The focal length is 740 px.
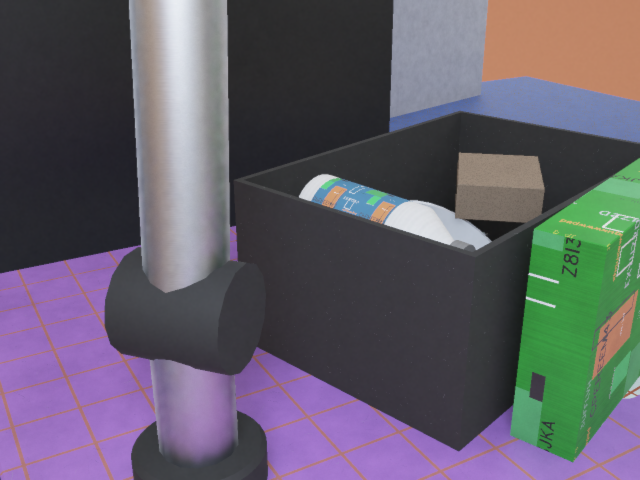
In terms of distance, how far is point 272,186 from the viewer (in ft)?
2.36

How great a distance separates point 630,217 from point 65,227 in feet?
2.92

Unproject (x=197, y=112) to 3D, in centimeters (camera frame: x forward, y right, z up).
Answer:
(44.0, -7.3, 7.6)

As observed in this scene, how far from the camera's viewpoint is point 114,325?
1.587ft

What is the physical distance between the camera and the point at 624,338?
0.61 m

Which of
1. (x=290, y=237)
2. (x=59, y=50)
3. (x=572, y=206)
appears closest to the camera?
(x=572, y=206)

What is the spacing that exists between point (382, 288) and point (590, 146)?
0.38 meters

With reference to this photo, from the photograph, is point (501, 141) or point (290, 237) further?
point (501, 141)

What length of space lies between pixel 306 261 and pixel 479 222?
1.267 ft

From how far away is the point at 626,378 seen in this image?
649mm

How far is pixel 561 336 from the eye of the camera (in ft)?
1.81

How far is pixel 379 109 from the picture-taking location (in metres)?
1.40

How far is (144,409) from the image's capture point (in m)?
0.65

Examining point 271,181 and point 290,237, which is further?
point 271,181

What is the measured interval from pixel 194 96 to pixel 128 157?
79.1 centimetres

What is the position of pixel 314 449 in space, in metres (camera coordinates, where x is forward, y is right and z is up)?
(0.596, -0.004, -0.168)

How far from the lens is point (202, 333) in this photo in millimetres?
463

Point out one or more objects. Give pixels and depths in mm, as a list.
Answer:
- box [498, 187]: 748 mm
